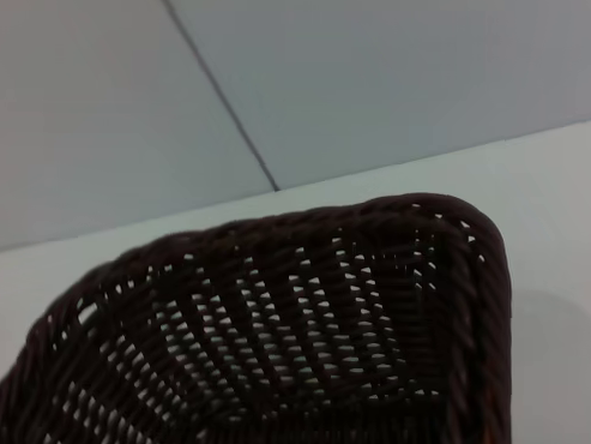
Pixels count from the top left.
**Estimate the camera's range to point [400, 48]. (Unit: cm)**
42.1 centimetres.

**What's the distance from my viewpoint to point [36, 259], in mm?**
582 millimetres.

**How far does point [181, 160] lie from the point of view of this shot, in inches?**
20.2 inches.

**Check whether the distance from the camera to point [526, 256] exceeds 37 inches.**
No.

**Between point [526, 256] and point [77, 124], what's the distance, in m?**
0.306 metres.

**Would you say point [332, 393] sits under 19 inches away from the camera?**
Yes.

